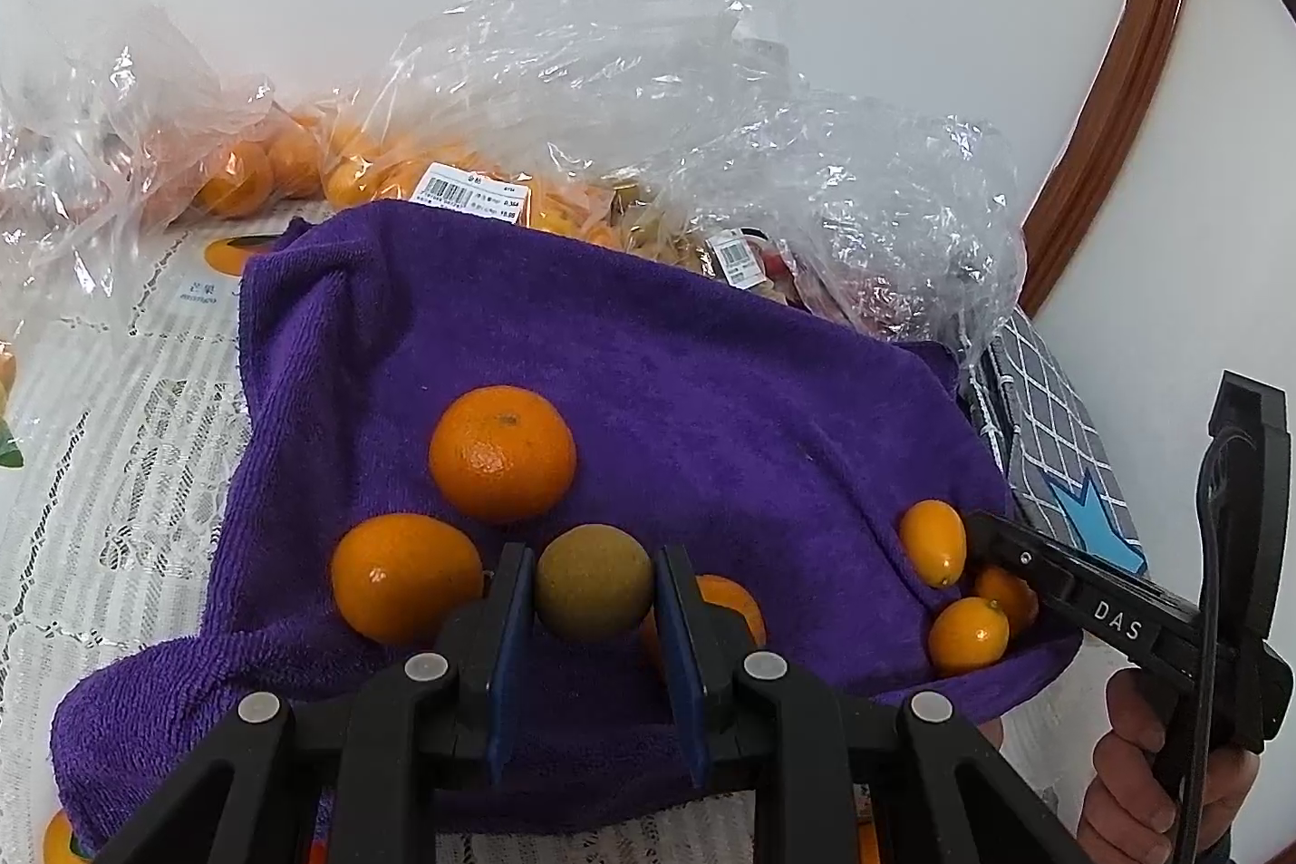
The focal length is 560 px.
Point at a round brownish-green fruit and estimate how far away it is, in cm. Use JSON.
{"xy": [592, 581], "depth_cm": 10.7}
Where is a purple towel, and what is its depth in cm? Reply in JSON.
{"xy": [692, 370], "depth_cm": 26.2}
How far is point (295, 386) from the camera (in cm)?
13.3
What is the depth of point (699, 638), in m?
0.09
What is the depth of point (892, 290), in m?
0.34
